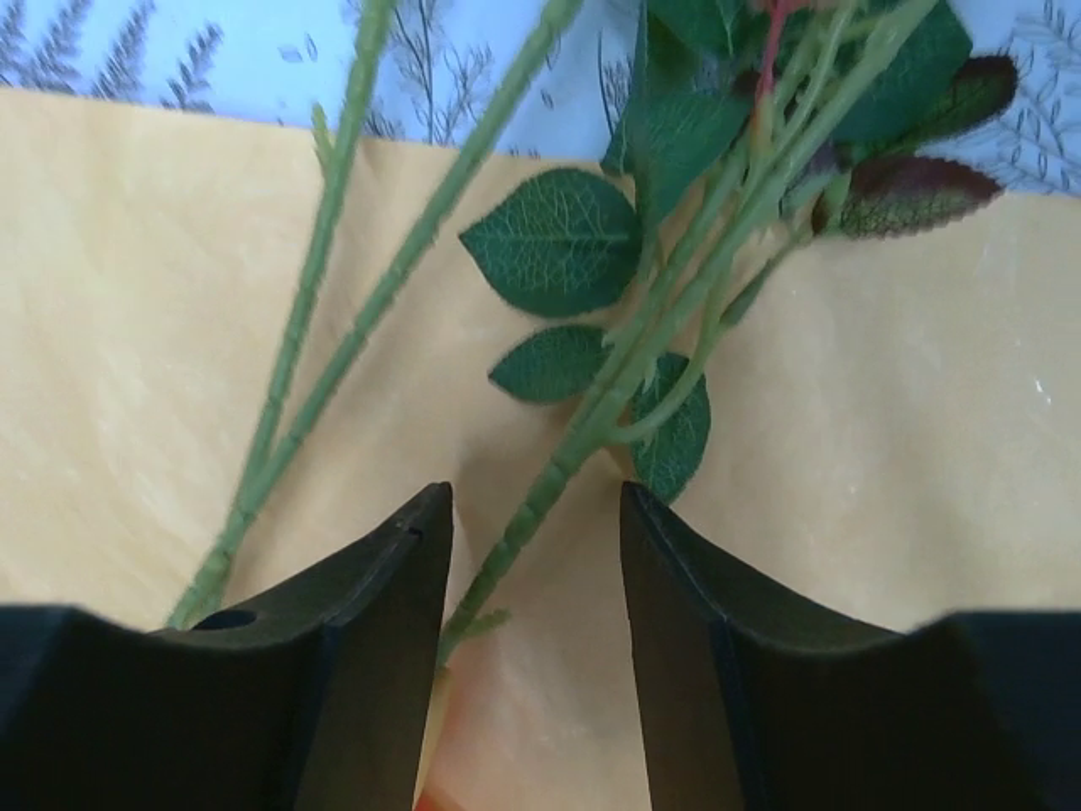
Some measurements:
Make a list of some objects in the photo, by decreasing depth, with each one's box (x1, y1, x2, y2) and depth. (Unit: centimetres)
green artificial flower stem: [167, 0, 395, 627]; 17.3 cm
green artificial flower stem: [463, 610, 510, 639]; 16.1 cm
blue leaf-patterned cloth: [0, 0, 1081, 196]; 15.8 cm
green artificial flower stem: [312, 103, 334, 181]; 15.7 cm
green artificial flower stem: [174, 0, 583, 622]; 14.7 cm
green artificial flower stem: [437, 0, 939, 666]; 14.1 cm
green artificial flower stem: [608, 223, 811, 444]; 13.8 cm
green artificial flower stem: [780, 171, 838, 218]; 12.8 cm
green artificial flower stem: [603, 181, 784, 444]; 11.7 cm
green artificial flower stem: [774, 15, 821, 112]; 11.3 cm
green artificial flower stem: [777, 3, 855, 154]; 11.1 cm
green artificial flower stem: [843, 17, 878, 44]; 11.0 cm

